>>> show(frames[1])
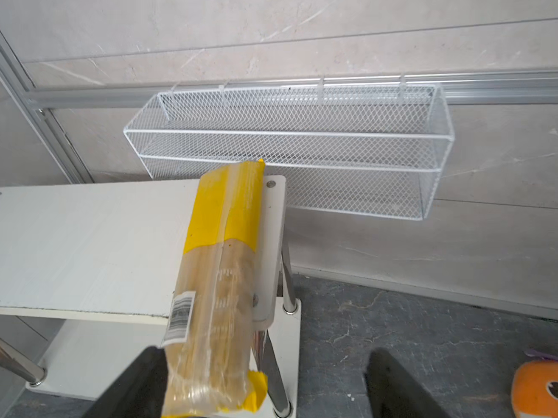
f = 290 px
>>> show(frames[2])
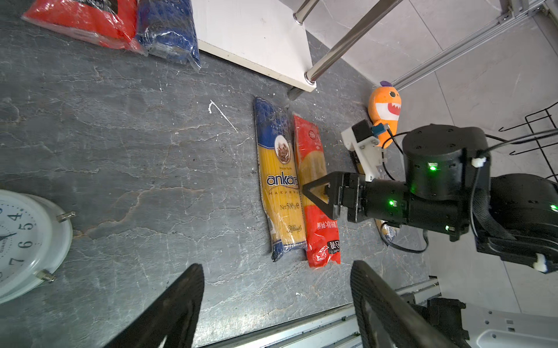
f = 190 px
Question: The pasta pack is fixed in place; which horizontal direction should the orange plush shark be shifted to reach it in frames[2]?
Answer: Left

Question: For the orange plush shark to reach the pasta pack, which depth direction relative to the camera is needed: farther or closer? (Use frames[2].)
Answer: Closer

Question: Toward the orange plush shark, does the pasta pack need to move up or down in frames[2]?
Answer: Up

